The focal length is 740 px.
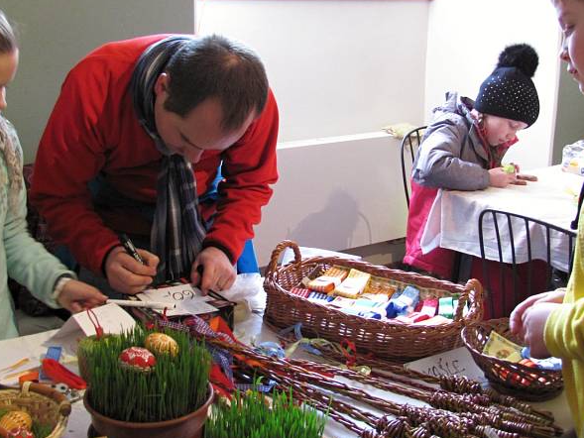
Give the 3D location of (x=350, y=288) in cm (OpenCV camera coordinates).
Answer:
(14, 17, 176)

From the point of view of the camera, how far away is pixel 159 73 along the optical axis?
1675mm

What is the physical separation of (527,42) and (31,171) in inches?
108

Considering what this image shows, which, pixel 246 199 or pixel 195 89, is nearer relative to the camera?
pixel 195 89

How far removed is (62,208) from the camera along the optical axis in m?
1.80

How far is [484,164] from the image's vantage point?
3.26m

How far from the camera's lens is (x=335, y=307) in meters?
1.59

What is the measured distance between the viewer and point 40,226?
222 cm

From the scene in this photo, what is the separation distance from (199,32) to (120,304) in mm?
2221

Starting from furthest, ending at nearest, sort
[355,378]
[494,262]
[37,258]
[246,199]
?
[494,262]
[246,199]
[37,258]
[355,378]

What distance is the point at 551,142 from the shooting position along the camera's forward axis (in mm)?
3984

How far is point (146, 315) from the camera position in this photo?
4.88ft

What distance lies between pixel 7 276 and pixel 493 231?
1.90 meters

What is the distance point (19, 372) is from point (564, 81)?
11.0 ft

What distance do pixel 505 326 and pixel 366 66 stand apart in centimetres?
285

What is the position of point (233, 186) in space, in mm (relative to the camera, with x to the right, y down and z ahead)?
(-160, -88, 2016)

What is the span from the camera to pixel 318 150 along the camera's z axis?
381 cm

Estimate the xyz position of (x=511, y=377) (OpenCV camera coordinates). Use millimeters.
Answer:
(397, 286, 1333)

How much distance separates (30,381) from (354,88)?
3158 millimetres

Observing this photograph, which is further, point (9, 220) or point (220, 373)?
point (9, 220)

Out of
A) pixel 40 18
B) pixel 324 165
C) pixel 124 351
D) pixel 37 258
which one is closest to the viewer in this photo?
pixel 124 351

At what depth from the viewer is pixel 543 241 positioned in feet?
9.14

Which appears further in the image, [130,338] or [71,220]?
[71,220]
